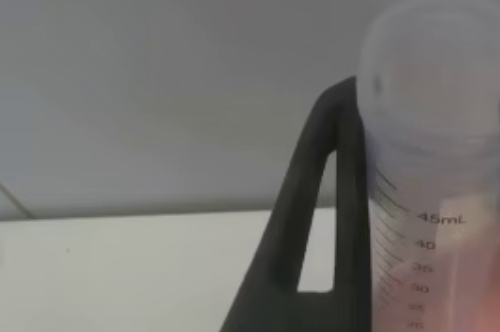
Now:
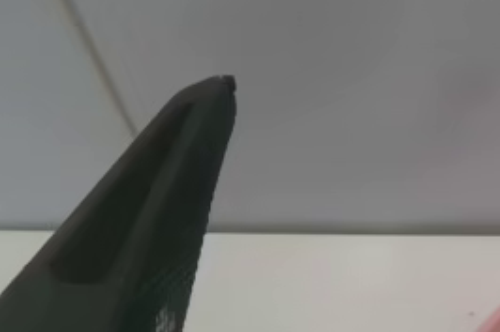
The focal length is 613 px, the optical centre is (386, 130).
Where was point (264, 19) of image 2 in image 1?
out of view
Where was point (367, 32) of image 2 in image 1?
out of view
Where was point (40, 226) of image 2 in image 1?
out of view
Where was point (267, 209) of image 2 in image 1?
[102, 188]
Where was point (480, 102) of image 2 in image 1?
[313, 44]
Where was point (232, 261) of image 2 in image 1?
[63, 253]
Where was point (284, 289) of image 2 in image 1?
[121, 284]
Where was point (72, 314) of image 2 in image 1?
on the gripper
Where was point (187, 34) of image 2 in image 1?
out of view
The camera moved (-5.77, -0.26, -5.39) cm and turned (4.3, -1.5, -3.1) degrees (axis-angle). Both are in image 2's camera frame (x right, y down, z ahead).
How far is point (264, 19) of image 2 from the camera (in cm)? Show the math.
Match in image 1: out of view, so can't triangulate
Depth by eye ≈ 23.4 cm
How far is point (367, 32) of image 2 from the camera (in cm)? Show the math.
Match in image 1: out of view, so can't triangulate
Depth by eye ≈ 23.7 cm
